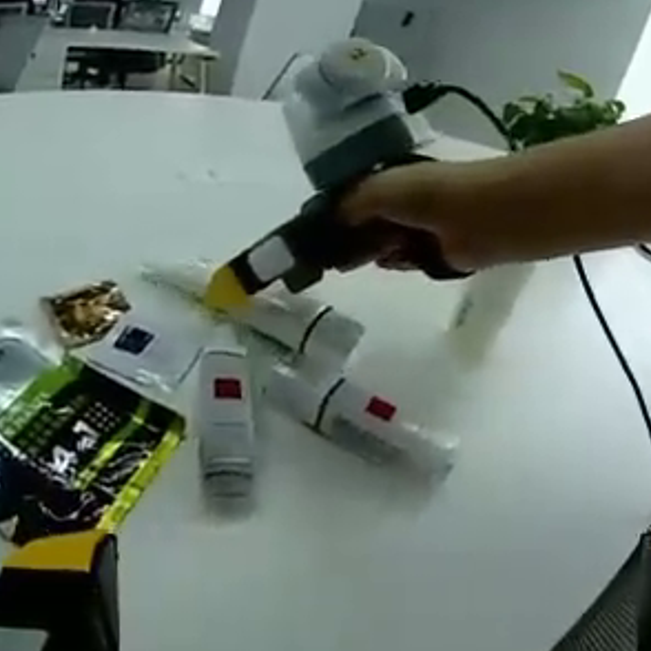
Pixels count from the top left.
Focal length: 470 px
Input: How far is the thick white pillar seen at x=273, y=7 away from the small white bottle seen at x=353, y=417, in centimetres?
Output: Estimated: 290.2 centimetres.
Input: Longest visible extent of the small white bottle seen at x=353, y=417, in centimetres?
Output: Around 12.1 centimetres, longest side.
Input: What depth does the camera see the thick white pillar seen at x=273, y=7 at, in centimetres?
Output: Around 229.0 centimetres.
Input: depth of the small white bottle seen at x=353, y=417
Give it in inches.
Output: Depth: 10.5 inches.
